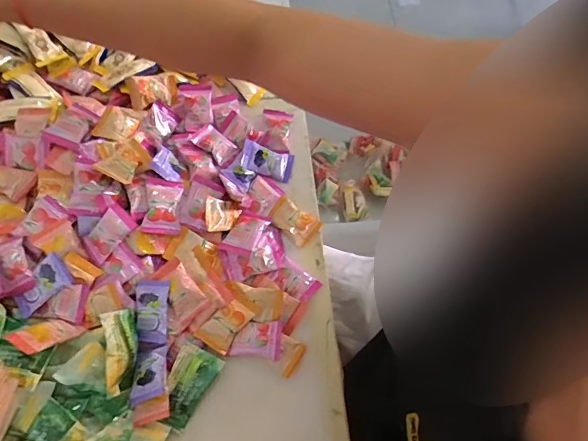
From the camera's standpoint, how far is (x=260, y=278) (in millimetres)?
425

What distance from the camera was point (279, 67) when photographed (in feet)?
1.142

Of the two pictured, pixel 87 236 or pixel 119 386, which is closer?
pixel 119 386

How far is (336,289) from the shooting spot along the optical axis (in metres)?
0.630

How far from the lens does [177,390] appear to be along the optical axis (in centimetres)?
38.1

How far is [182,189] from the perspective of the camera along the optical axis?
0.428 meters

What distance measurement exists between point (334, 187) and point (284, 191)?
786mm

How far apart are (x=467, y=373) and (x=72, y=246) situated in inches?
19.52

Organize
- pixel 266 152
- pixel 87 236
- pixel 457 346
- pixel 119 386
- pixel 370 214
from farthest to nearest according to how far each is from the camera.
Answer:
pixel 370 214, pixel 457 346, pixel 266 152, pixel 87 236, pixel 119 386

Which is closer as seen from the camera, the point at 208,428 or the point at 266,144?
the point at 208,428

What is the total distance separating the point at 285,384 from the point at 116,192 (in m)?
0.242

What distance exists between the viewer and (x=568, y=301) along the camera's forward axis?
484 mm

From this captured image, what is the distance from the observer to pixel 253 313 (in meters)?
0.411

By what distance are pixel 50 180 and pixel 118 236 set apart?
9.3 centimetres

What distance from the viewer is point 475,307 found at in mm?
530

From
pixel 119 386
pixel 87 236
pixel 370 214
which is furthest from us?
pixel 370 214

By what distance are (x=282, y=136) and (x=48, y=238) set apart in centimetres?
25.7

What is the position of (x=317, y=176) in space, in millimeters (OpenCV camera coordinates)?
(68, -128, 1254)

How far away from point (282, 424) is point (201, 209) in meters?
0.216

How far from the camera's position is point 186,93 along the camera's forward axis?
1.573 ft

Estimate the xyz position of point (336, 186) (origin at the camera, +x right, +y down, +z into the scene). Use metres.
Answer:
(0.123, -0.098, 1.244)

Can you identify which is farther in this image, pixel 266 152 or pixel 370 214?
pixel 370 214

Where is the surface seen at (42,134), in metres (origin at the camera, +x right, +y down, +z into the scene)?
(-0.237, -0.081, 0.406)
